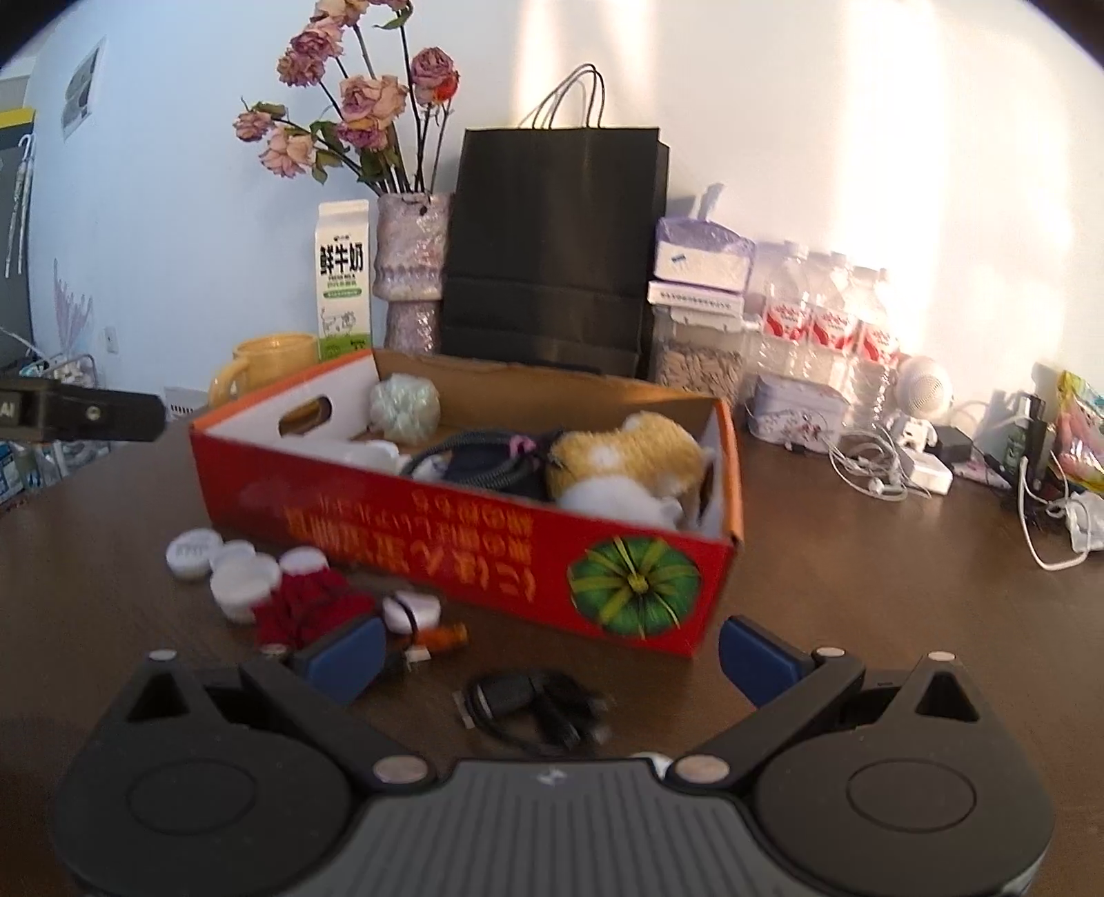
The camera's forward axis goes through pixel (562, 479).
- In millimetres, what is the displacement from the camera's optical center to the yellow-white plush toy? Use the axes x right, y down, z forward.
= (40, -25, 304)
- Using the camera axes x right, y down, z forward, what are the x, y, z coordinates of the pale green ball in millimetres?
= (-125, -76, 415)
